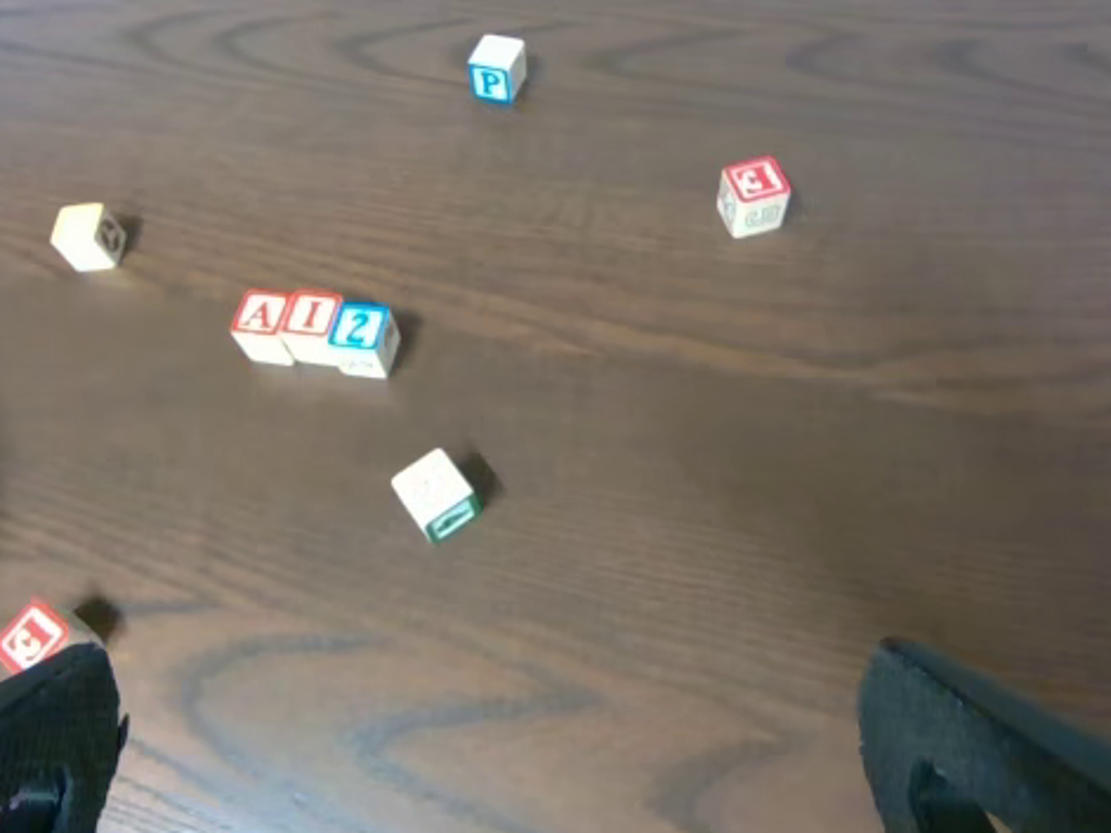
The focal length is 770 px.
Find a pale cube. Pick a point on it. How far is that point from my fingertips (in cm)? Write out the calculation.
Where the fingertips would meet: pixel (474, 702), depth ≈ 9.5 cm
Pale cube: pixel (88, 237), depth ≈ 49.1 cm
Ahead = object depth − fingertip depth = 49.1 − 9.5 = 39.6 cm
Right of the fingertips ≈ -25.0 cm
Down from the fingertips ≈ -15.3 cm
Straight-line distance = √(ahead² + right² + down²) = √(39.6² + (-25.0)² + (-15.3)²) = 49.3 cm
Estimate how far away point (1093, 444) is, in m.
0.37
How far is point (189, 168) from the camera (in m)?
0.55
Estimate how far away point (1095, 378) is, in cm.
38.1
